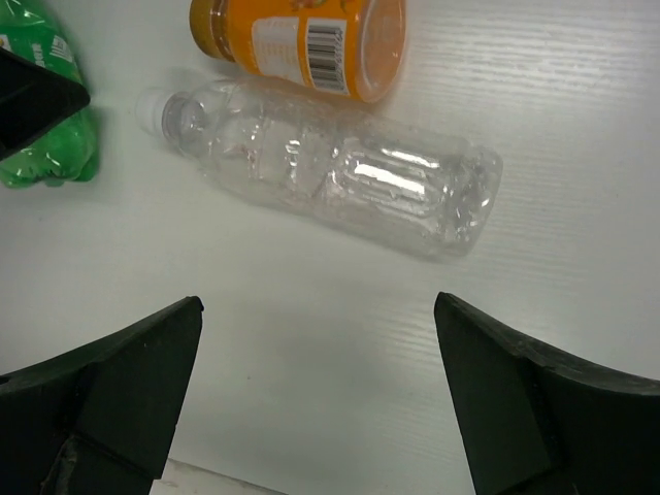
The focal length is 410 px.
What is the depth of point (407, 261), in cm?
26.7
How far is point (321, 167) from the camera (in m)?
0.269
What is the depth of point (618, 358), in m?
0.247
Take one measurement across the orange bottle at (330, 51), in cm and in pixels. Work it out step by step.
Real size ≈ 12.0 cm
Endpoints: (204, 51), (403, 51)
Size in pixels = 403 - 204 = 199 px
